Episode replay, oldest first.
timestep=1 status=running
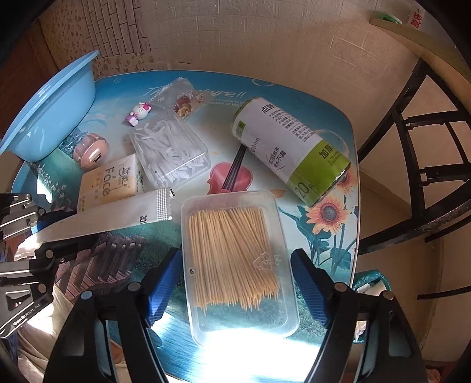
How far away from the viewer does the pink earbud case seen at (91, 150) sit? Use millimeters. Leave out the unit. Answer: 135
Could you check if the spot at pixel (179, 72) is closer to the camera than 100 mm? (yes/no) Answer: no
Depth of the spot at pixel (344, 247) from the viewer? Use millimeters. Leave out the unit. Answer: 130
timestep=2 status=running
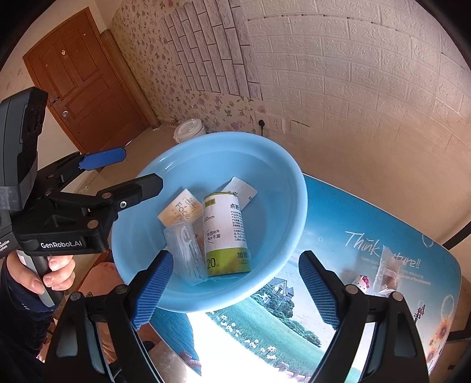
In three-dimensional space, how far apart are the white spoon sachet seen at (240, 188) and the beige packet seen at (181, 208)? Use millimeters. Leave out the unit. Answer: 103
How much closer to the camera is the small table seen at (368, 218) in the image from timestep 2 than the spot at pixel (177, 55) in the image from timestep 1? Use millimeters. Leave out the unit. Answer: 366
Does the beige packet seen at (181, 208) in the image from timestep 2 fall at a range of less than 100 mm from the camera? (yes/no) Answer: no
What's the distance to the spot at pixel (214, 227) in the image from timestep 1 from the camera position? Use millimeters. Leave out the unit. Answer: 128
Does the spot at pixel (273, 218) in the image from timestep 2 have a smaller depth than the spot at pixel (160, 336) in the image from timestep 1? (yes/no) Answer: no
